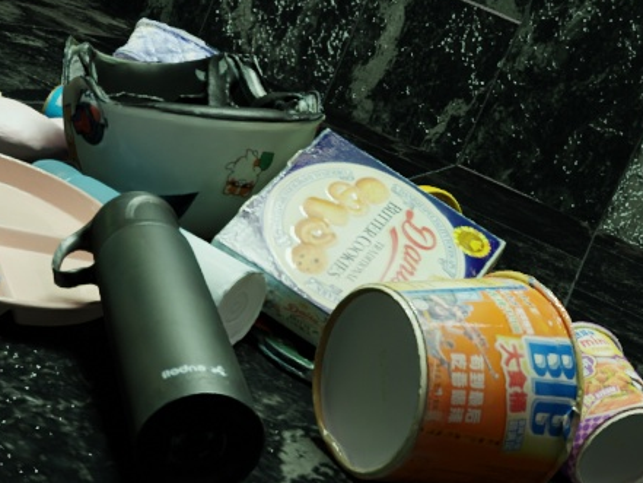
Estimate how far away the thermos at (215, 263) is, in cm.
101.1
